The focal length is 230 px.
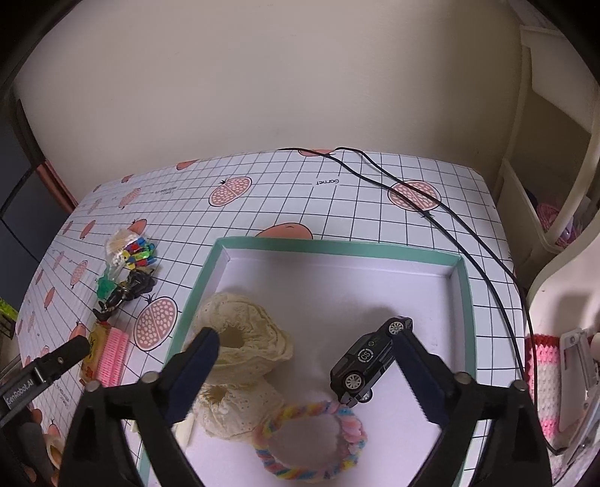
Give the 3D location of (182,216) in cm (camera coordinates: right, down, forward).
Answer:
(-17.9, -6.9, 30.2)

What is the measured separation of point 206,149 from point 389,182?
36.9cm

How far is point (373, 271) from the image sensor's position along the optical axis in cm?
19.4

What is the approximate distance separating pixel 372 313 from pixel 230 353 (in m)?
0.110

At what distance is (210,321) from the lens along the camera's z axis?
156mm

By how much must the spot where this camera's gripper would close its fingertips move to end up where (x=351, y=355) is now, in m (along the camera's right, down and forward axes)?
(0.029, 0.022, 0.006)

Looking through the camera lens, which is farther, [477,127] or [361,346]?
[477,127]

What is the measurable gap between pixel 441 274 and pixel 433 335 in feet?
0.184

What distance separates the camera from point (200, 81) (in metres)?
0.296

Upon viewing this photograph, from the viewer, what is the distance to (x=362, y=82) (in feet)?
0.859

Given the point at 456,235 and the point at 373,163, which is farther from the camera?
the point at 373,163

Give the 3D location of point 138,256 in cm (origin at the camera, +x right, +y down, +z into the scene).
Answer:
(-20.8, -0.8, 23.6)

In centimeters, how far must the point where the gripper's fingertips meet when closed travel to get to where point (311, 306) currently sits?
5.8

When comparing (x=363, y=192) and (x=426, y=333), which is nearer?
(x=426, y=333)

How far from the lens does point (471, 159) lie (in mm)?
295

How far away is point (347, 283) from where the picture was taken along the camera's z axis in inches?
7.60

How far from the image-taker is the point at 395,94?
0.262 meters

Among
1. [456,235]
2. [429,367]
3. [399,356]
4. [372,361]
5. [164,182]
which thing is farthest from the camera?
[164,182]

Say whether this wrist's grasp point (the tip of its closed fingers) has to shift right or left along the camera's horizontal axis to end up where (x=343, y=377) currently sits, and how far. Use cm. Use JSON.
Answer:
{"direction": "right", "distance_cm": 2.2}

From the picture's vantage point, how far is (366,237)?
0.221 m

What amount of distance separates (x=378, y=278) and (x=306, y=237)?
0.085 meters

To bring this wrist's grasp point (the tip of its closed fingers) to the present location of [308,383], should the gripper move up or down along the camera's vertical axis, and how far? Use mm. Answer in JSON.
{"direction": "down", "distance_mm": 50}

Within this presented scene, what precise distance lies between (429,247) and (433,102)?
251 millimetres

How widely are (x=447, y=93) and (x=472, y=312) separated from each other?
0.325 metres

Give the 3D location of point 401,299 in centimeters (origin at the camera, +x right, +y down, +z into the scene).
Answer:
(7.9, 3.0, 17.5)

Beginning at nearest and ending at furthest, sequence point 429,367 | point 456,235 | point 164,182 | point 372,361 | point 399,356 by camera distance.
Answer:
point 429,367 → point 399,356 → point 372,361 → point 456,235 → point 164,182

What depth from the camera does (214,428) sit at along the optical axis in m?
0.119
